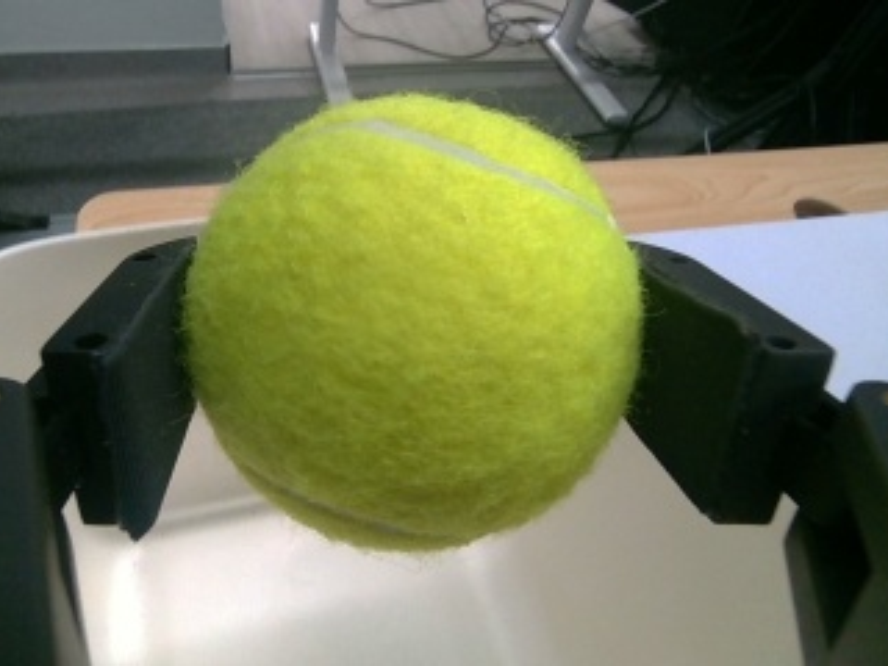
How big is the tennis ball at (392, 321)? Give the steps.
True span ≈ 6.8 cm
Opposite edges: (184, 321), (639, 321)
Span in the image = 639 - 184 = 455 px
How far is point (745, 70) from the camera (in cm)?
158.5
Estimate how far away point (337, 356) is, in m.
0.078
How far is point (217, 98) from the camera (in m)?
1.591
